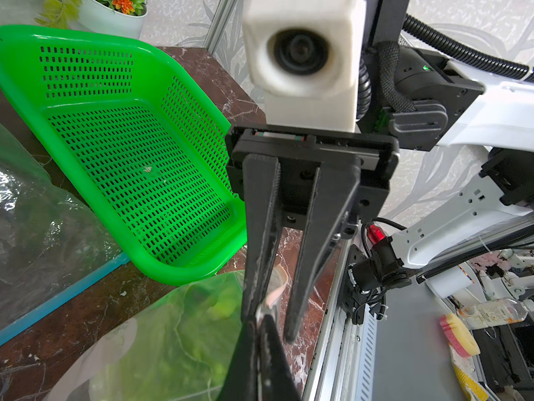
The green basket: how wide?
a: 58.4 centimetres b: 37.6 centimetres
b
Range to the green basket?
a: 41.2 centimetres b: 20.7 centimetres c: 10.4 centimetres
a
